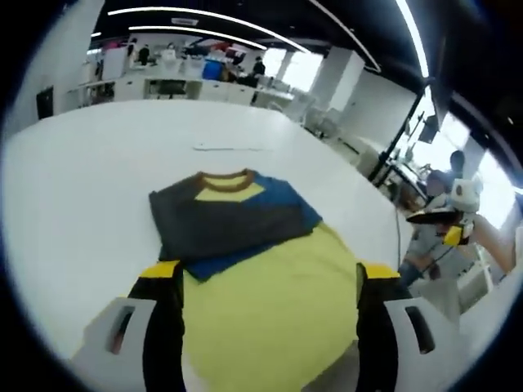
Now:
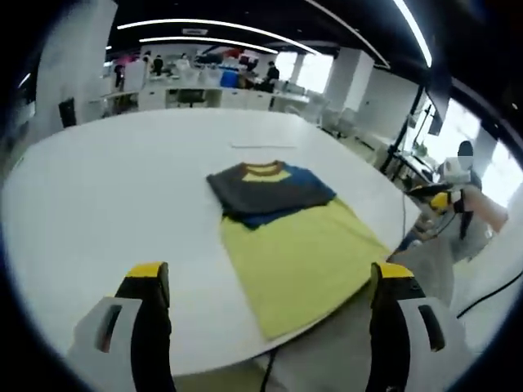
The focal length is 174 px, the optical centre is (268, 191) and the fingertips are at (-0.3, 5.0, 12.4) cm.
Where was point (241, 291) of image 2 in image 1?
[187, 365]
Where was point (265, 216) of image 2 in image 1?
[221, 261]
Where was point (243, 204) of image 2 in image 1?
[188, 244]
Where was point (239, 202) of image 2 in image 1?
[184, 239]
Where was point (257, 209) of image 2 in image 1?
[209, 251]
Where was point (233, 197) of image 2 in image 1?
[176, 231]
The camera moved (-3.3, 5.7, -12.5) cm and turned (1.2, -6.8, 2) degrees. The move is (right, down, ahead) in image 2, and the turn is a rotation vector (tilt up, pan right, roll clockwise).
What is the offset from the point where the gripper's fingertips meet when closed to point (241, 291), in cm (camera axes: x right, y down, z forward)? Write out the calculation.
Same point in image 1: (187, 365)
Lens distortion: too large to triangulate
Estimated depth: about 23.4 cm
Right of the camera: about -4.2 cm
Down from the camera: about 15.5 cm
Offset = (right, down, depth) - fingertips = (-4.2, 15.5, 23.4) - (-0.3, 5.0, 12.4) = (-3.9, 10.5, 11.0) cm
Between the fingers? no
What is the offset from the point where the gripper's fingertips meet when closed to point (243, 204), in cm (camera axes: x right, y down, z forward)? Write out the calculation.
Same point in image 1: (188, 244)
Lens distortion: too large to triangulate
Estimated depth: about 37.0 cm
Right of the camera: about -5.5 cm
Down from the camera: about 2.8 cm
Offset = (right, down, depth) - fingertips = (-5.5, 2.8, 37.0) - (-0.3, 5.0, 12.4) = (-5.2, -2.2, 24.6) cm
Between the fingers? no
